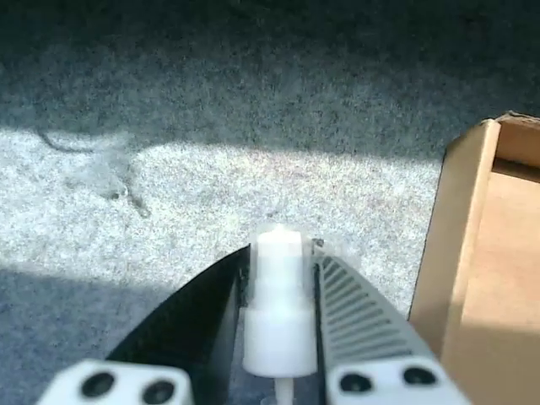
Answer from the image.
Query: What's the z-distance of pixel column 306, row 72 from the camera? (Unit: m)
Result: 0.200 m
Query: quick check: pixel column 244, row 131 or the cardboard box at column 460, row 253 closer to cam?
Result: the cardboard box at column 460, row 253
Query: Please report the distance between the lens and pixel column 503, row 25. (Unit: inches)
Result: 7.9 in
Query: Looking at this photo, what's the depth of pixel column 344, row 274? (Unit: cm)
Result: 12.0 cm
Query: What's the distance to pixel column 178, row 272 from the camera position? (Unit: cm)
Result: 19.4 cm
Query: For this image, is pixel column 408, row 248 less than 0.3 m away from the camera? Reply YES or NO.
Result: YES
